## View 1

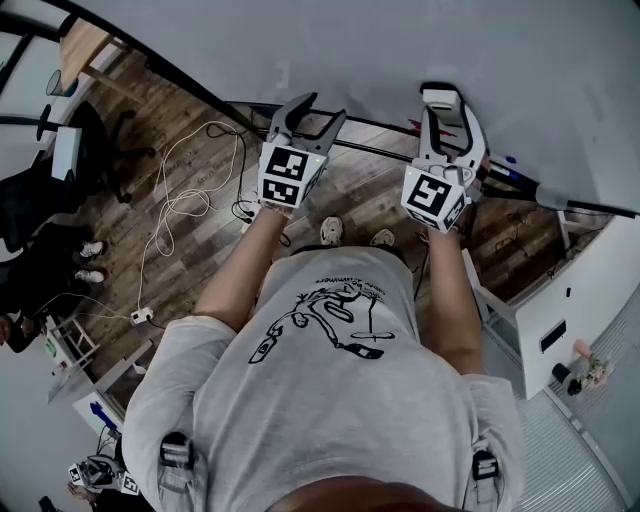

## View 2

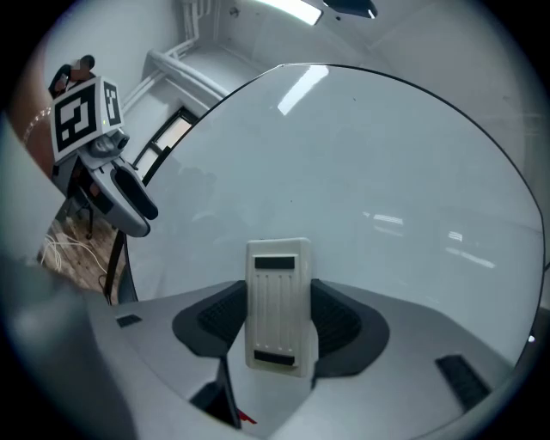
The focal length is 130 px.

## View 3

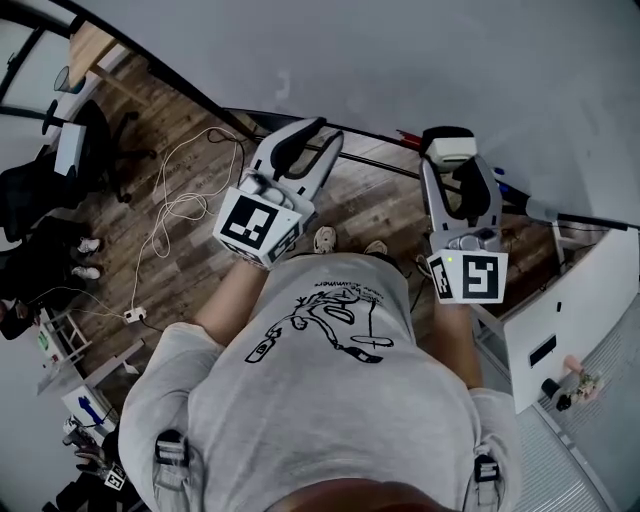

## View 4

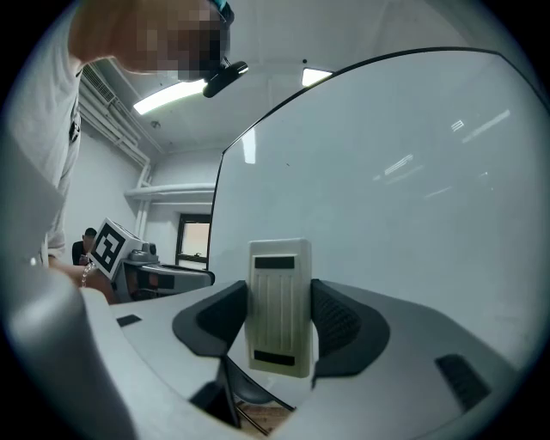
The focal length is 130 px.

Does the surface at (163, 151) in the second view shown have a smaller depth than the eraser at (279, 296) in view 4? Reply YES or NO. NO
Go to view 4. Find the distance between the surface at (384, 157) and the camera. approx. 0.158 metres
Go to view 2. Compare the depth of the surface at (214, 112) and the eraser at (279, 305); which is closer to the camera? the eraser at (279, 305)
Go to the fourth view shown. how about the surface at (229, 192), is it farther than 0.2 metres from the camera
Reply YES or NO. YES
